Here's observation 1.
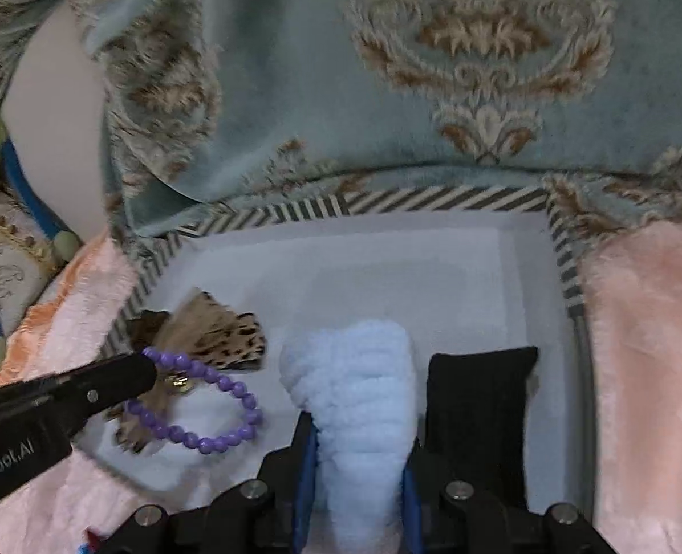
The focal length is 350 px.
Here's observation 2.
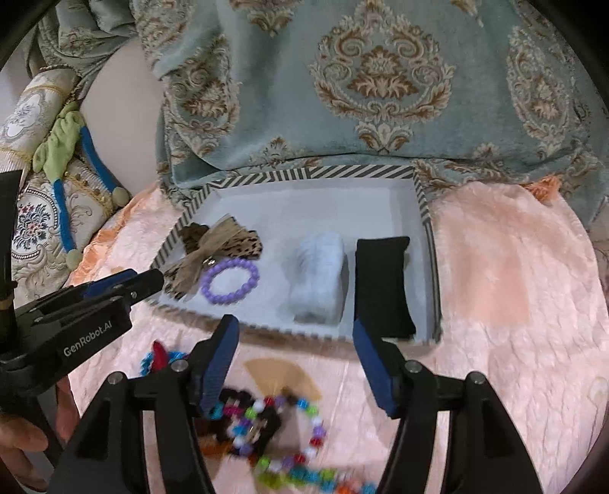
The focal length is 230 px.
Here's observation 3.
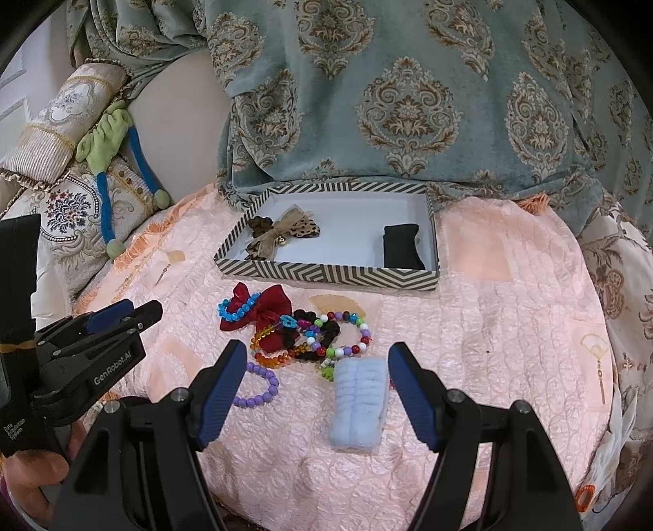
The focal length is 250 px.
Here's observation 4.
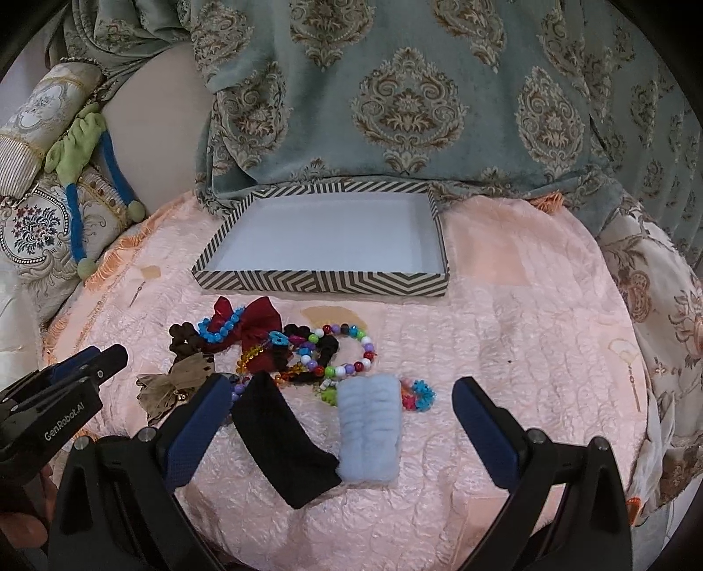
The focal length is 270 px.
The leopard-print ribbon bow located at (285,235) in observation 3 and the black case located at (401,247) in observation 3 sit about 0.204 m from each other.
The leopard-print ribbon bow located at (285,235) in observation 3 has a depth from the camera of 0.428 m.
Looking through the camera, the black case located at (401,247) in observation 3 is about 0.315 m away.
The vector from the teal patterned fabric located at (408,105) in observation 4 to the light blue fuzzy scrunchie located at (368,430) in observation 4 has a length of 0.496 m.
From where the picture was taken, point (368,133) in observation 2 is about 0.282 m away.
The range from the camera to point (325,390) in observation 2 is 0.165 m.
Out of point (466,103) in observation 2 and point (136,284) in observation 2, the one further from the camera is point (466,103) in observation 2.
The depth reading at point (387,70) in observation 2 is 0.225 m.
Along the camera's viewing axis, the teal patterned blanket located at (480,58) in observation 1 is 0.209 m out.
